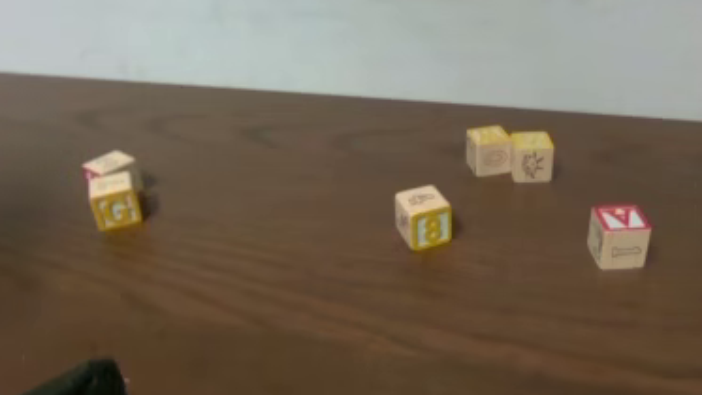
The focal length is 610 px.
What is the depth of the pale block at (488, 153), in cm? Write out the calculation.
Physical size ~ 3.9 cm
Edge pixels: (488, 126), (488, 175)
Size in the image = 175 - 126 = 49 px
Distance = focal length * physical size / size in the image = 610 * 3.9 / 49 = 48.6 cm
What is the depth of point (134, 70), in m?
0.72
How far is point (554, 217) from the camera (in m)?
0.44
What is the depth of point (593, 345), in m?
0.33
